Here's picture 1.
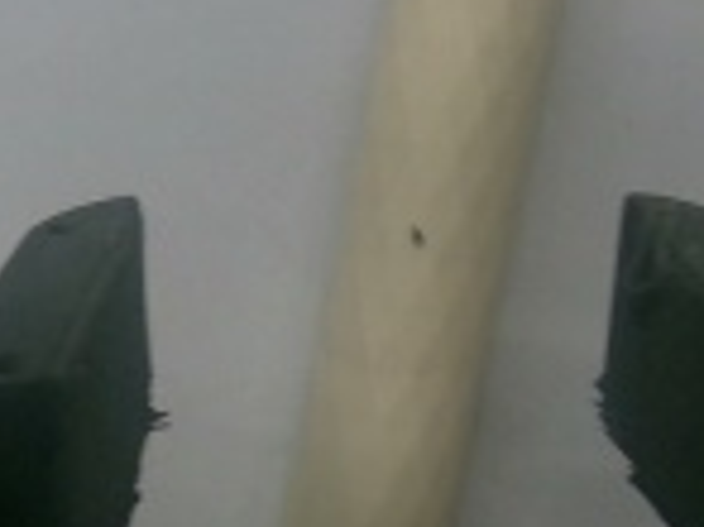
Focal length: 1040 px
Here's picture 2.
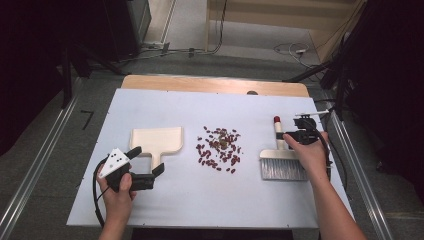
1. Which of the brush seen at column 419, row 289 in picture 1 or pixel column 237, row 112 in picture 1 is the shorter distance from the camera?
brush seen at column 419, row 289 in picture 1
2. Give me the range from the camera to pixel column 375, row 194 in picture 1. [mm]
131
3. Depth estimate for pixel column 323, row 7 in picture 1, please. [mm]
155
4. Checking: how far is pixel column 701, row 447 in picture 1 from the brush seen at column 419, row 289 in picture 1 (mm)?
48
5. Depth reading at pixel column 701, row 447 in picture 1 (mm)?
85
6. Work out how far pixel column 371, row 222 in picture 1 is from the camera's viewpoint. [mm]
130
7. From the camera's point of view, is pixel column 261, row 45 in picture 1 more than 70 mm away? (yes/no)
Yes
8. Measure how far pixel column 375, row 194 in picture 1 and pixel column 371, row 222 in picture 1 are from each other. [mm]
4
